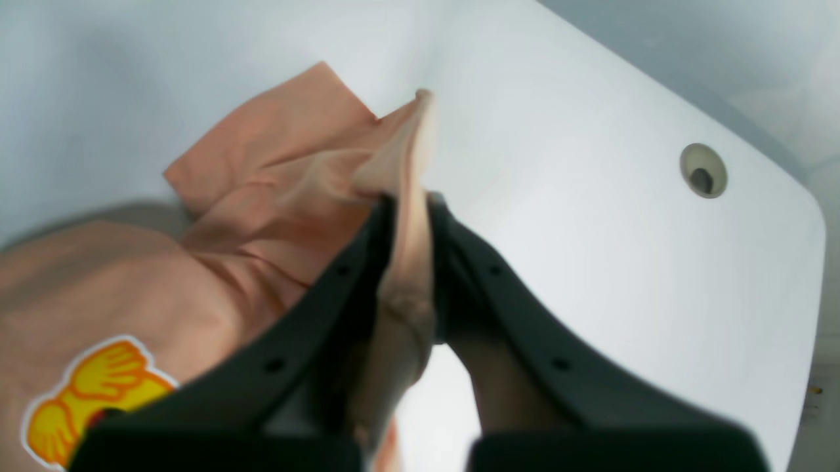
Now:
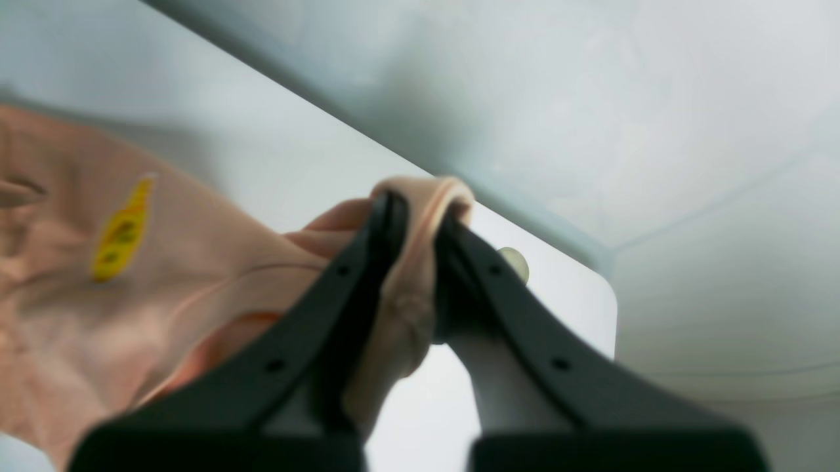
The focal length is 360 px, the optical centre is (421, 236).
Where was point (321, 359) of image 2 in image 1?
on the gripper
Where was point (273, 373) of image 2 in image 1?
on the gripper
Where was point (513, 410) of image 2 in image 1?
on the gripper
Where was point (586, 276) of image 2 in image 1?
[796, 190]
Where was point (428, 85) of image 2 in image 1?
out of view
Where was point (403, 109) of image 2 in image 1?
out of view
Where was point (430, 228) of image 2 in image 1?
moved
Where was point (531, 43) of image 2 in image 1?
out of view
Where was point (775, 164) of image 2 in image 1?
out of view
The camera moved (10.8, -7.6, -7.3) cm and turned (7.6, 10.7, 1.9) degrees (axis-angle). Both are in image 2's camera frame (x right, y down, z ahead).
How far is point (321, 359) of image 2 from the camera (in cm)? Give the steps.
In image 1: it moves with the camera, so can't triangulate
Depth by eye ≈ 6.5 cm
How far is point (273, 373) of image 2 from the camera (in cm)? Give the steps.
In image 1: it moves with the camera, so can't triangulate
Depth by eye ≈ 5.8 cm
